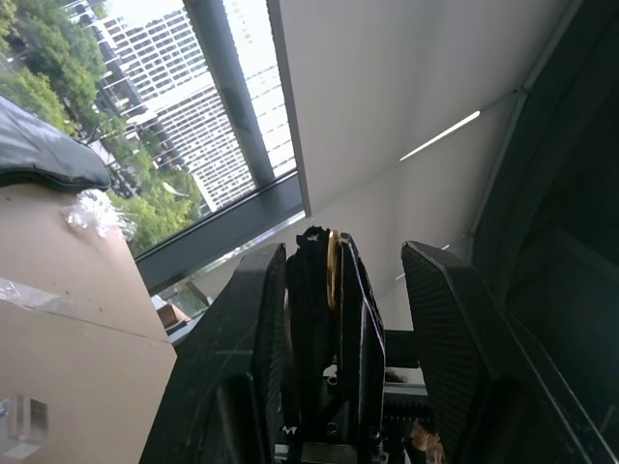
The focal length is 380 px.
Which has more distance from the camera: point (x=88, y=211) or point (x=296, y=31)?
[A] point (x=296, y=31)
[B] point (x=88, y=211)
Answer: A
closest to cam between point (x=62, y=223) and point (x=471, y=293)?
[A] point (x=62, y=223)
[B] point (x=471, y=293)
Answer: B
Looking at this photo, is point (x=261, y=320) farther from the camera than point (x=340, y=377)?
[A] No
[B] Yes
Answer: A
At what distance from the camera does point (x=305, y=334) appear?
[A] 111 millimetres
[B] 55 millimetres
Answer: A
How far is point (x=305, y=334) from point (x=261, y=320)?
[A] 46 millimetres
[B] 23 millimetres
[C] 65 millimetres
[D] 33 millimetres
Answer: A
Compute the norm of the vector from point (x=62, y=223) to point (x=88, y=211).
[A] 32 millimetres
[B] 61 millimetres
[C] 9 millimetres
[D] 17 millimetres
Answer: B
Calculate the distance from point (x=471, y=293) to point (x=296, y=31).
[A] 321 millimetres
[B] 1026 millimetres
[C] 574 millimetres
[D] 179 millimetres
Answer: B
